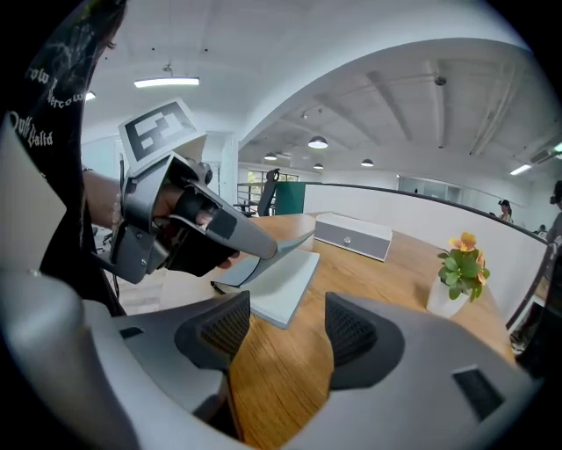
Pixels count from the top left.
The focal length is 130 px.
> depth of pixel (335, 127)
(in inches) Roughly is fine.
Estimated at 154 in.
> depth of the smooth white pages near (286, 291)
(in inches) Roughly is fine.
Estimated at 9 in.
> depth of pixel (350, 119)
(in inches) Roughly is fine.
Estimated at 131 in.
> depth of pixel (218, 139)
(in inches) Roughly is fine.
Estimated at 131 in.
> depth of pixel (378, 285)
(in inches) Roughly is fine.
Estimated at 10 in.
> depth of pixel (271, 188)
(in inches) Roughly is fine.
Estimated at 62 in.
